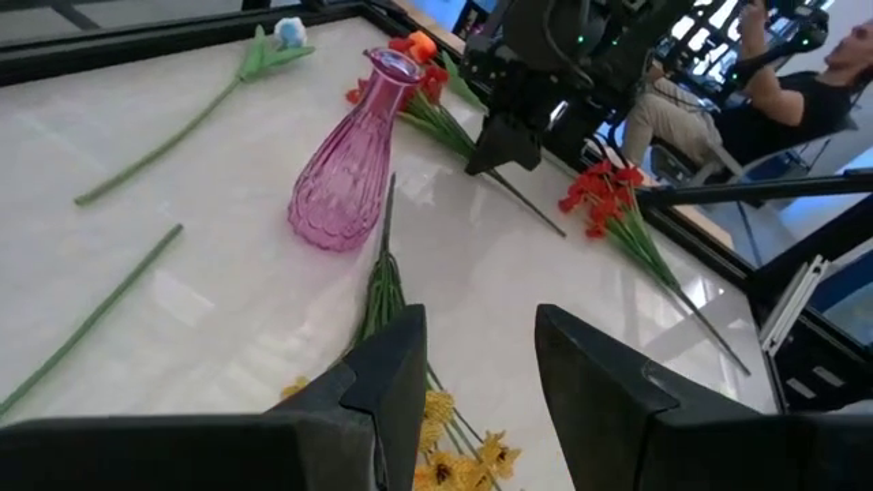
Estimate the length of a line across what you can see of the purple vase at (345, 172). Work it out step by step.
Physical span ≈ 14.5 cm
Edges: (321, 247), (387, 49)
Apparent span = √((387 − 321)² + (247 − 49)²) = 209 px
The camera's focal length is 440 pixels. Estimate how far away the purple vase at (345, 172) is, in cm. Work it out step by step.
Depth = focal length × physical span ÷ apparent span = 440 × 14.5 ÷ 209 = 30.5 cm
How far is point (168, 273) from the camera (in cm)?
26.7
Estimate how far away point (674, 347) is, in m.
0.48
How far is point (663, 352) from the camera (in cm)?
45.9
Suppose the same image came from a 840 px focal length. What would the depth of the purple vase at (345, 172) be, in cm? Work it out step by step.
Depth = focal length × physical span ÷ apparent span = 840 × 14.5 ÷ 209 = 58.3 cm
